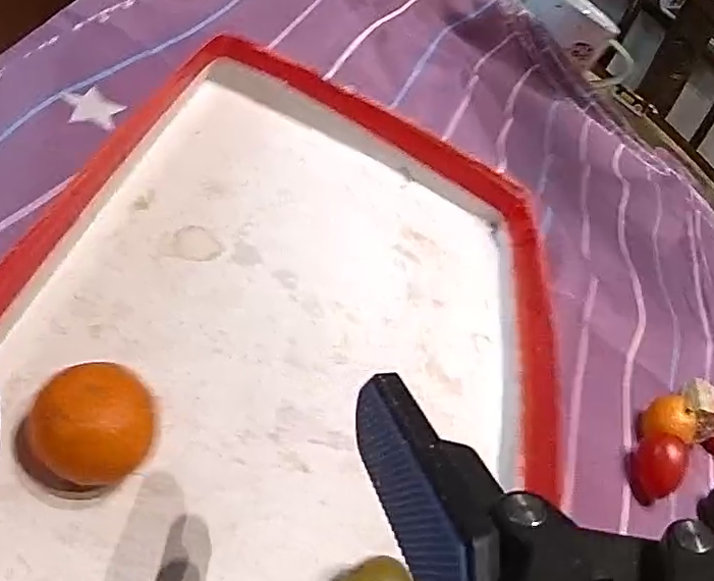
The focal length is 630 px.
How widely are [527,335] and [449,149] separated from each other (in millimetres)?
116

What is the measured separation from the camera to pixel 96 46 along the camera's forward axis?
30.4cm

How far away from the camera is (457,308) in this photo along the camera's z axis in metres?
0.306

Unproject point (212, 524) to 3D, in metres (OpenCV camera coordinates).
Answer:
(-0.040, 0.072, 0.179)

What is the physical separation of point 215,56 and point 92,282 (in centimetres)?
16.8

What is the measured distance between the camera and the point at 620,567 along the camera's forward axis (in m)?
0.081

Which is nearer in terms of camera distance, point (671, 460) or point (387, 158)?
point (671, 460)

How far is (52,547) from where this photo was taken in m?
0.149

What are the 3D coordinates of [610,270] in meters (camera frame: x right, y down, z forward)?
(0.181, -0.009, 0.418)

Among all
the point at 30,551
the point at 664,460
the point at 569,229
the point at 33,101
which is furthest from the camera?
the point at 569,229

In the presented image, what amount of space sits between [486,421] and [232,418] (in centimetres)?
11.7

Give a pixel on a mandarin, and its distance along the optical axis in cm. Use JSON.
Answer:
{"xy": [91, 421], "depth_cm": 14.9}

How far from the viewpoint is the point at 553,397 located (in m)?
0.258

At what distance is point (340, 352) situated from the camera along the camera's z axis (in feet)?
0.822

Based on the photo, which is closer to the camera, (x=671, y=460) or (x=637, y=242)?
(x=671, y=460)

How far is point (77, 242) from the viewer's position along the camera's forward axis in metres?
0.219

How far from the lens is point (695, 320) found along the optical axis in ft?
1.448

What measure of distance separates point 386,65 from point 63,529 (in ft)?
1.172
